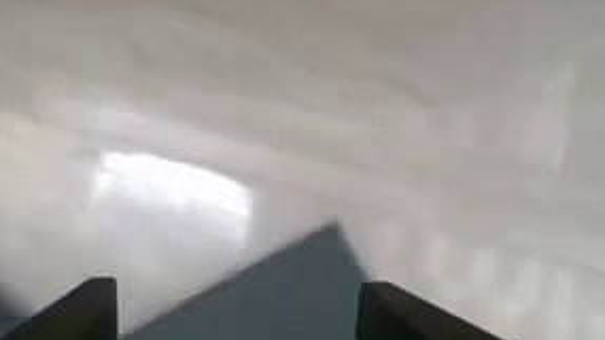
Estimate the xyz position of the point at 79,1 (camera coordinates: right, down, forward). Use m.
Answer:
(-0.062, -0.047, 0.185)

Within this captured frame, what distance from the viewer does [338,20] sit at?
18.5cm

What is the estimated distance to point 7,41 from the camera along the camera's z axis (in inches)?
7.14

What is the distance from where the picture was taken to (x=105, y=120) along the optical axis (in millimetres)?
178

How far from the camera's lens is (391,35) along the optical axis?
0.185m

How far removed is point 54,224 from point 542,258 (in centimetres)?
11.9

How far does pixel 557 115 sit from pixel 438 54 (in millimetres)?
32

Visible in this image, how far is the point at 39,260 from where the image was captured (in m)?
0.169

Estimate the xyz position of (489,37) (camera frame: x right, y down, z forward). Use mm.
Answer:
(45, -33, 185)

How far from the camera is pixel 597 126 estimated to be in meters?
0.181

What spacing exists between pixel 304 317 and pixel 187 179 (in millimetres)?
45

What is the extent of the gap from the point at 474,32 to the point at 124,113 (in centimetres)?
9.2

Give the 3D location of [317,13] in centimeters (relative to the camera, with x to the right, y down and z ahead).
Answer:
(0.3, -4.1, 18.6)

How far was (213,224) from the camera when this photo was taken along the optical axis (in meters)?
0.173

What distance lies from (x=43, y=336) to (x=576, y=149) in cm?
14.2

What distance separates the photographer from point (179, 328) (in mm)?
168

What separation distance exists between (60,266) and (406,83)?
3.92 inches

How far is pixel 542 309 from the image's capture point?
171 millimetres
